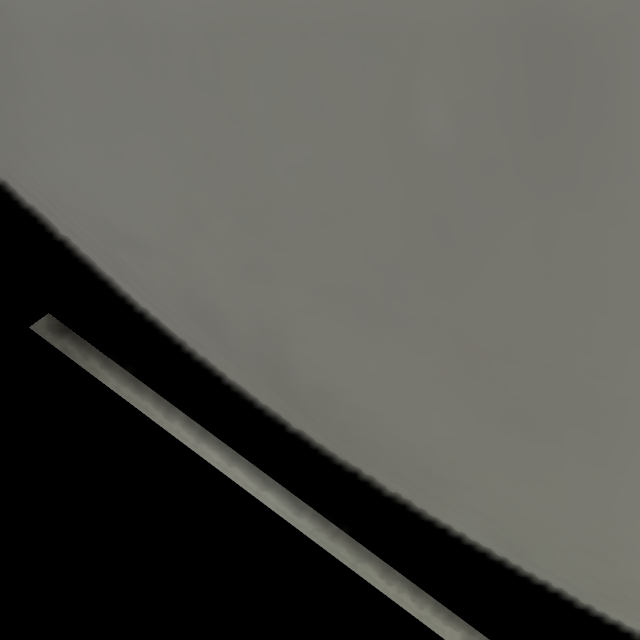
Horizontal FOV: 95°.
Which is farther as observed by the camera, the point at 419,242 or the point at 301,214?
the point at 301,214

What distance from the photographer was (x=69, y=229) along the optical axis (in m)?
0.424

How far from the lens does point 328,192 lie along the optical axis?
12.9 cm

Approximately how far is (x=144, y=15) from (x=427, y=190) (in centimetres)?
13.1

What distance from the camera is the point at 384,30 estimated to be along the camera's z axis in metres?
0.080

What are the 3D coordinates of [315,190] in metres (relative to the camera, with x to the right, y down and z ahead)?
(-0.002, -0.059, 0.132)

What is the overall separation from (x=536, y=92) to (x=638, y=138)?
0.085 feet

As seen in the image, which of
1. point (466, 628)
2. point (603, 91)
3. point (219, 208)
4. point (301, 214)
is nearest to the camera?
point (603, 91)

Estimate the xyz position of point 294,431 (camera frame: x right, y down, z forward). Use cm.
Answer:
(-0.2, 0.8, 2.0)

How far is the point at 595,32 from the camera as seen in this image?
0.062 meters

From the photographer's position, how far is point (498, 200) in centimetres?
9.5

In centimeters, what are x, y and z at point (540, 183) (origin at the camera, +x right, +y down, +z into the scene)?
(6.5, -4.0, 8.6)

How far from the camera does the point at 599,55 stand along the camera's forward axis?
0.209 ft

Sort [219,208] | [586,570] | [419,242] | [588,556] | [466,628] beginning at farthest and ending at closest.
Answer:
[466,628]
[586,570]
[588,556]
[219,208]
[419,242]

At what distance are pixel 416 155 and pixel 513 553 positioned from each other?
0.541 m

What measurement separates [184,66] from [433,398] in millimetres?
232

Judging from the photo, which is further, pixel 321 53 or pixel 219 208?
pixel 219 208

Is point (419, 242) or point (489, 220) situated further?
point (419, 242)

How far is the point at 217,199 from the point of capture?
0.177m

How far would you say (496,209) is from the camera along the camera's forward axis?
0.097 meters

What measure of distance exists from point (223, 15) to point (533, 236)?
129 millimetres

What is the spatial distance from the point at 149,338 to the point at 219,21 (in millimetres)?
131

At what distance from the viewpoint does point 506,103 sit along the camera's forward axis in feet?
0.253
